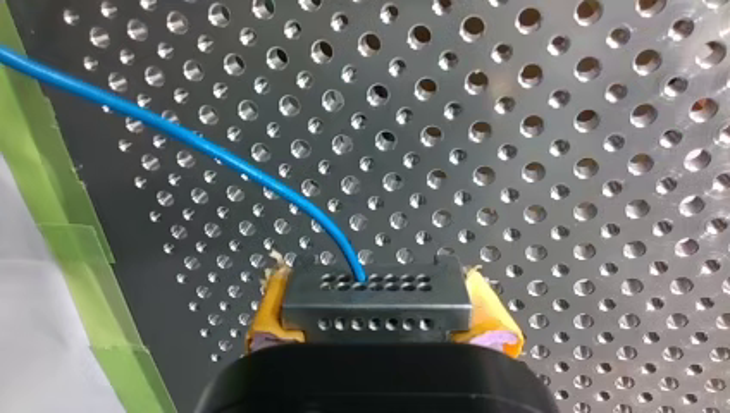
1. Okay, the spot at (713, 215) versus the dark connector block located at (377, 291): which one's closer to the camera?
the dark connector block located at (377, 291)
2. How much extra distance from the camera does the perforated table located at (560, 172) have compared with the spot at (686, 55)?
roughly 3.1 centimetres
3. Could you work out the distance between the perforated table located at (560, 172) and the spot at (162, 83)?
roughly 17.8 centimetres
4. The spot at (162, 83) and the spot at (396, 45): which is further from the camera?
the spot at (162, 83)
5. I'd like the distance from the camera to the spot at (283, 219).
roughly 25.7 centimetres
6. For this image, determine the depth of the spot at (543, 329).
roughly 25.6 centimetres
7. Please report the distance between the lens and the spot at (699, 319).
roughly 23.5 centimetres
